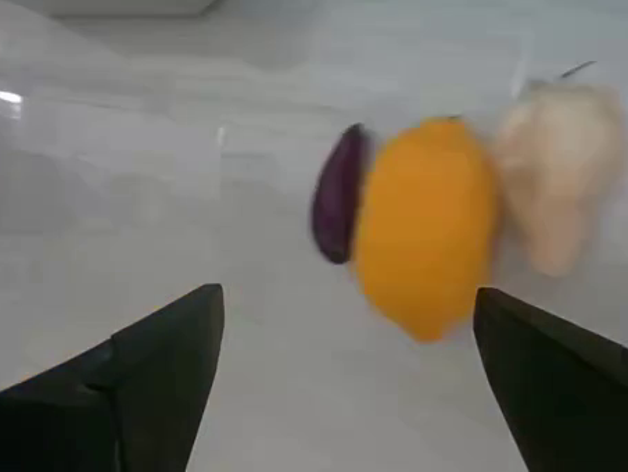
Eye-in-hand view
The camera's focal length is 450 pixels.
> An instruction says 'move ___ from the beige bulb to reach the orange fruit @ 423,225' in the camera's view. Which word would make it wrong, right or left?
right
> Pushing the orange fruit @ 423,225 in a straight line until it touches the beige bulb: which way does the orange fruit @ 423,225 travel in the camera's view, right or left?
right
